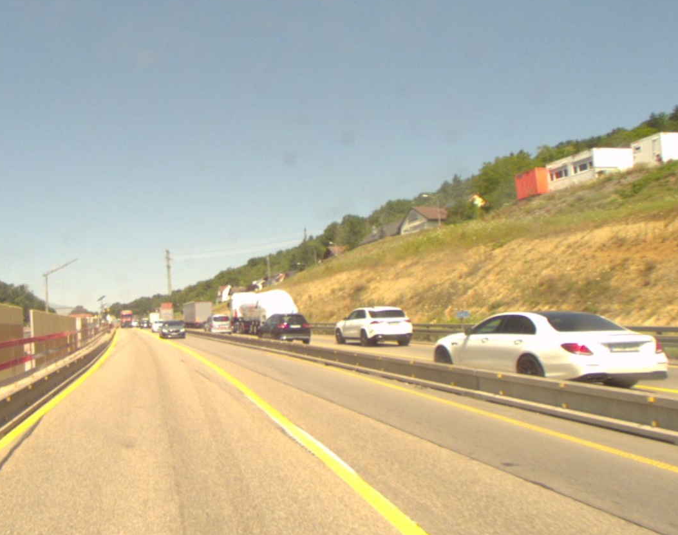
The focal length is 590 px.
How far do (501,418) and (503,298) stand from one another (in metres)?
25.8

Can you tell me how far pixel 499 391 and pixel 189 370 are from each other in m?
9.59

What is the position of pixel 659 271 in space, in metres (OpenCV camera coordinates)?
(11.88, 0.37, 28.47)

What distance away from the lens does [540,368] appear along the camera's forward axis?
11725 mm

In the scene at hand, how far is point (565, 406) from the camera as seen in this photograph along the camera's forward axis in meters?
9.05

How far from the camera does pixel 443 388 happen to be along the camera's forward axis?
11.9m

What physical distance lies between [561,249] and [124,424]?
106 ft

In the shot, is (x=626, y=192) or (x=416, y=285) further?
(x=626, y=192)

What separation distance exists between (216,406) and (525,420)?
4.81 metres

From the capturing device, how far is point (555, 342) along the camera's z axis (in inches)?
459

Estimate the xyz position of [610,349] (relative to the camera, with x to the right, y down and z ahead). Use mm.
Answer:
(3895, 1343, 10694)

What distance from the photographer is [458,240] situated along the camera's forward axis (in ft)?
174

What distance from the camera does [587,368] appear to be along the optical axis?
35.4ft

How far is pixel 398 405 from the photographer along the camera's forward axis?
35.4ft

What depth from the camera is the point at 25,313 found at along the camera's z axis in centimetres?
3891

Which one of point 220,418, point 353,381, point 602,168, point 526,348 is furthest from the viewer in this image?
point 602,168

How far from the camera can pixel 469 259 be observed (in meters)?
46.3

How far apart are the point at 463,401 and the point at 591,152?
5640cm

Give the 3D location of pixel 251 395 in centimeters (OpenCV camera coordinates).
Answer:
(-186, 262, 1190)

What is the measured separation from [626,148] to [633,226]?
3278 centimetres

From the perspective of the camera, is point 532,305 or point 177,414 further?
point 532,305

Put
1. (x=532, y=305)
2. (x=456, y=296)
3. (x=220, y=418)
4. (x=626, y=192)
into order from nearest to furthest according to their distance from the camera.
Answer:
(x=220, y=418)
(x=532, y=305)
(x=456, y=296)
(x=626, y=192)

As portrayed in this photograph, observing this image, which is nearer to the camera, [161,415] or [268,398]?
[161,415]
